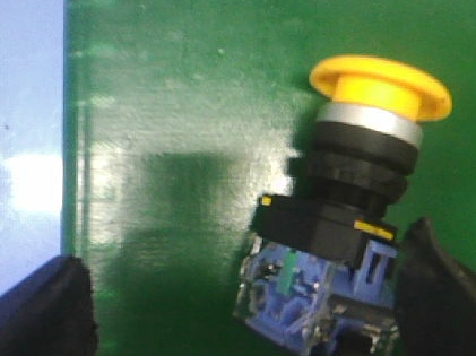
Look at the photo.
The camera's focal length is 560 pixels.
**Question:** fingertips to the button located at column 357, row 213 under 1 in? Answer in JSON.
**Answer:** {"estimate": false}

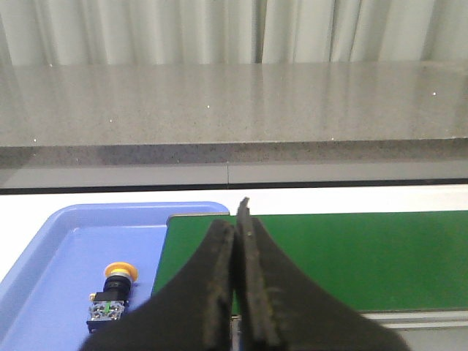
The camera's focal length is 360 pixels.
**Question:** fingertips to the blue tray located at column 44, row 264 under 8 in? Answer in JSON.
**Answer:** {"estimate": false}

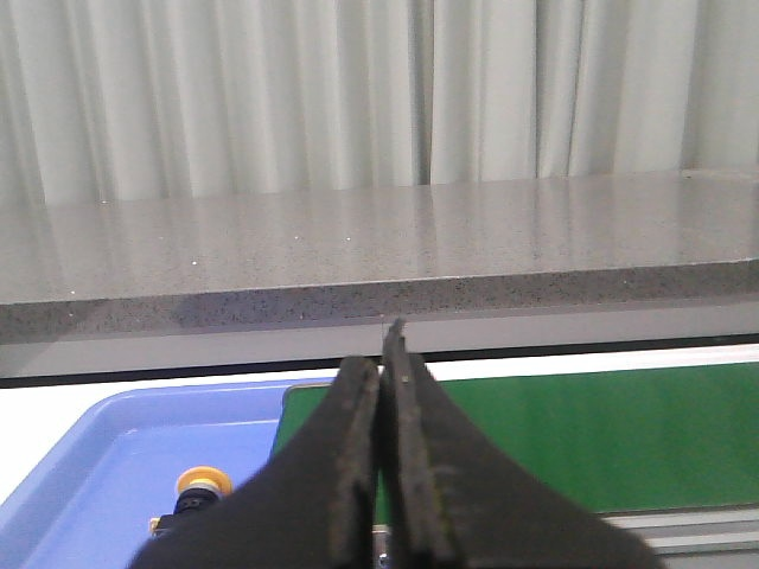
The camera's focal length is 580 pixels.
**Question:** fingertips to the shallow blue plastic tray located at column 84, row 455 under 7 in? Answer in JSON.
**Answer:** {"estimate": false}

